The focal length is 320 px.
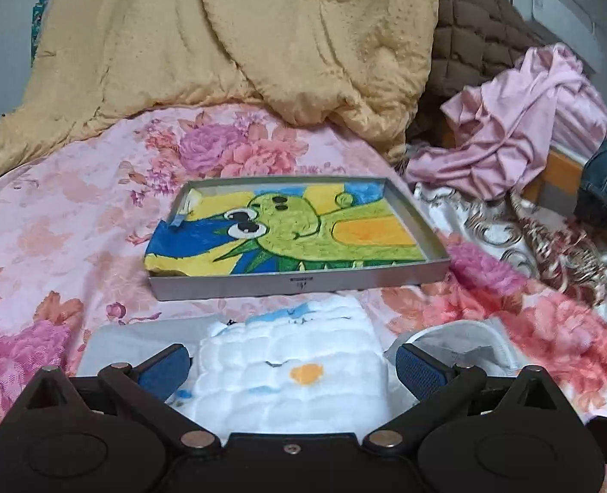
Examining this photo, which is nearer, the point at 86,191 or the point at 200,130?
the point at 86,191

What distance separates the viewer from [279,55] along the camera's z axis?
70.2 centimetres

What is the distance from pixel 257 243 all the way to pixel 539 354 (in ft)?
1.256

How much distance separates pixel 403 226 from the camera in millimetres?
484

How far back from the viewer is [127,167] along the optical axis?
1.622ft

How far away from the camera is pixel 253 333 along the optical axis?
0.174 meters

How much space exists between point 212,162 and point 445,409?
586mm

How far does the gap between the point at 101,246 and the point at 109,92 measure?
0.482 metres

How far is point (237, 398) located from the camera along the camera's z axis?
13.2 centimetres

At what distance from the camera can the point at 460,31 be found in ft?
1.880

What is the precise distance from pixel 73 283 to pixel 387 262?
0.377 metres

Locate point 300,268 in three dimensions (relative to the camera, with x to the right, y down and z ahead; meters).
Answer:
(-0.004, 0.027, 0.393)

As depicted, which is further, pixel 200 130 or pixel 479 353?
pixel 200 130

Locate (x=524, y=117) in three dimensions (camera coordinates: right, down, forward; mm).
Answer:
(414, -250, 460)

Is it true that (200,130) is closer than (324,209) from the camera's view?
No

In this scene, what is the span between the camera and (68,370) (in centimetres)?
21.7

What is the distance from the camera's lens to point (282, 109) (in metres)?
0.630
